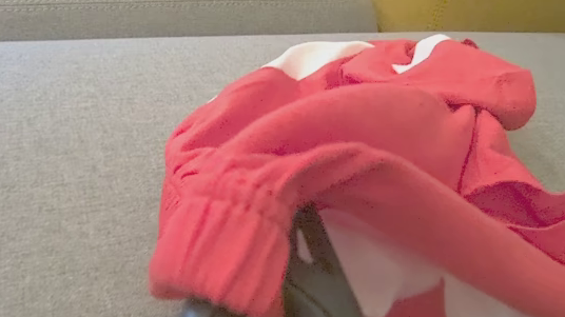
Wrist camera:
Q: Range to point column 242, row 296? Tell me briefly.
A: In this image, the depth of point column 242, row 296 is roughly 2.8 inches.
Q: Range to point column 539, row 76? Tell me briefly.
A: In this image, the depth of point column 539, row 76 is roughly 16.5 inches.
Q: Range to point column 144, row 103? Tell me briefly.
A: In this image, the depth of point column 144, row 103 is roughly 11.6 inches.
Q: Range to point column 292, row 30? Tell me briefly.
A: In this image, the depth of point column 292, row 30 is roughly 23.7 inches.
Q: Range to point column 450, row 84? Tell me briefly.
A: In this image, the depth of point column 450, row 84 is roughly 10.8 inches.
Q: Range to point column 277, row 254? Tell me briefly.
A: In this image, the depth of point column 277, row 254 is roughly 3.0 inches.
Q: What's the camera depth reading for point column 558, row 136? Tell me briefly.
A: The camera sees point column 558, row 136 at a depth of 13.4 inches.
